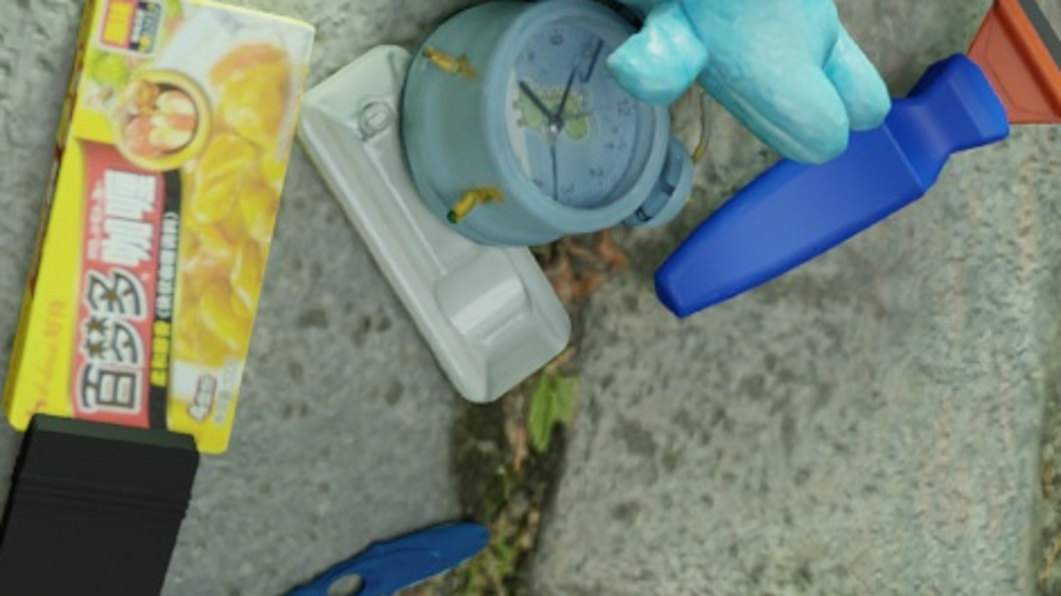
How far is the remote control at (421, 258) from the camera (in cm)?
74.1
